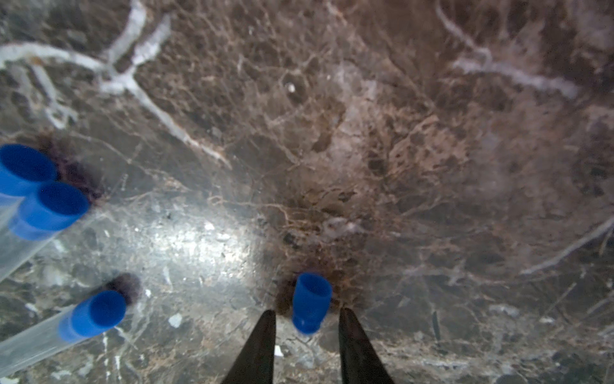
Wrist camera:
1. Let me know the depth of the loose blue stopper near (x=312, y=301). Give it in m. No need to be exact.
approx. 0.08 metres
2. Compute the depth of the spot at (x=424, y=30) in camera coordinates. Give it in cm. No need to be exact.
approx. 7 centimetres
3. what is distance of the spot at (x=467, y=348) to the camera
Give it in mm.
approx. 107 millimetres
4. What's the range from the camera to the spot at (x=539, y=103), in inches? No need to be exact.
approx. 3 inches
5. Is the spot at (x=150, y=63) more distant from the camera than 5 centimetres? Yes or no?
yes
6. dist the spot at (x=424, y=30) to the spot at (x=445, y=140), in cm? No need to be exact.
approx. 4 centimetres
